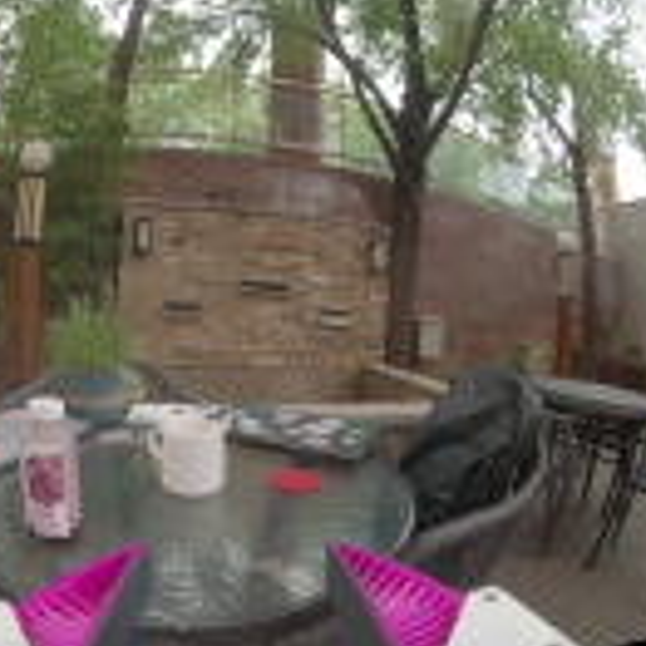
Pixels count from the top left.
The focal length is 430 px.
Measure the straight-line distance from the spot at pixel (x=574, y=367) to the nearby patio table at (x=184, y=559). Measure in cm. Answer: ~578.4 cm
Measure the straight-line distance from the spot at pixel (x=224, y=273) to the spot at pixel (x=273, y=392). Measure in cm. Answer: ~117.6 cm
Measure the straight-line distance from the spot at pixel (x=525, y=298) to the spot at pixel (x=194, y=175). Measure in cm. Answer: ~413.4 cm
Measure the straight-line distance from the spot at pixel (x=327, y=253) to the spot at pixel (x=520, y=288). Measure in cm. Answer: ~266.8 cm
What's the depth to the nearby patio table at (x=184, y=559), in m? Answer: It's about 0.398 m away.
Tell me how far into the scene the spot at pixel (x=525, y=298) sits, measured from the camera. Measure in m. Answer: About 5.112 m from the camera.
